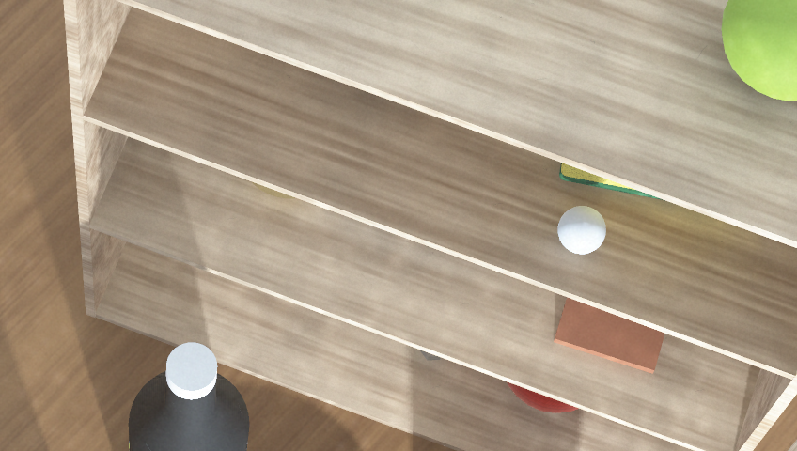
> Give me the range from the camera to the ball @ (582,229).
about 147 cm
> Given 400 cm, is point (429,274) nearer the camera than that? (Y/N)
Y
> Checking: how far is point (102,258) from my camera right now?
about 176 cm
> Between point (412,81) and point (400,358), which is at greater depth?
point (400,358)
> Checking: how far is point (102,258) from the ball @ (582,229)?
about 43 cm
